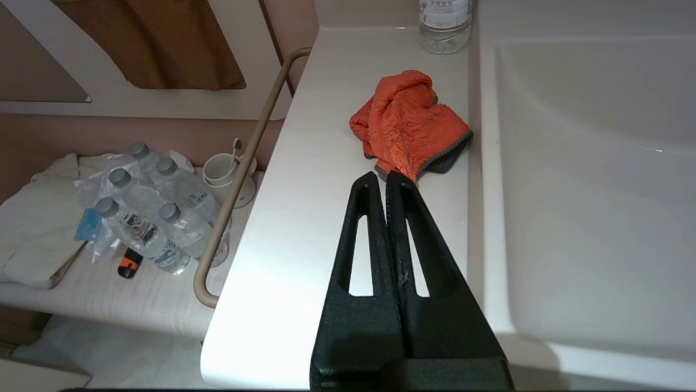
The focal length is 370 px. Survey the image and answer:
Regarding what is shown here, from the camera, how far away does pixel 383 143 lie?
357 millimetres

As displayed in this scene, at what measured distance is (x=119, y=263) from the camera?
33.32 inches

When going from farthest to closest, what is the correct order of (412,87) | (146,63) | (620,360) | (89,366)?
(89,366) > (146,63) > (412,87) > (620,360)

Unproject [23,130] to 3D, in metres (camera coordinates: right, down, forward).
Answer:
(-0.890, -0.179, 1.009)

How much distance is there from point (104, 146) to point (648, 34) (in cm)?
116.9

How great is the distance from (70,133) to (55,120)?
5.0 cm

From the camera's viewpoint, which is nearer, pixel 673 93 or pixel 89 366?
pixel 673 93

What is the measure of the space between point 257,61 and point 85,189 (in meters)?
0.65

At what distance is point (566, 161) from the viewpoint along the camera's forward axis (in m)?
0.41

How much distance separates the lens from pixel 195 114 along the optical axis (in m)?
0.79

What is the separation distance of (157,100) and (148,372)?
0.87 meters

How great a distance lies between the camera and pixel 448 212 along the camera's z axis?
349 mm

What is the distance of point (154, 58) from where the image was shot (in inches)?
25.58

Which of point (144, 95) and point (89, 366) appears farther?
point (89, 366)

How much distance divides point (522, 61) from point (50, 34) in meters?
0.80

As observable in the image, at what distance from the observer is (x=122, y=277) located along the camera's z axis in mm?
832

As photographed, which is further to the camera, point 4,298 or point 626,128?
point 4,298

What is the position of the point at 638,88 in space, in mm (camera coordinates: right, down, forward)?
(327, -121, 414)

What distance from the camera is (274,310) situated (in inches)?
12.48

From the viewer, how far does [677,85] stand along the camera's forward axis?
1.314 ft

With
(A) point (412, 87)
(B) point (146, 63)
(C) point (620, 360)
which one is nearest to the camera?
(C) point (620, 360)

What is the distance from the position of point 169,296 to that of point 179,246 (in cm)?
15.4

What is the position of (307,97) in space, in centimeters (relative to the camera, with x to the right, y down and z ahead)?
(-5.2, -12.5, 47.4)
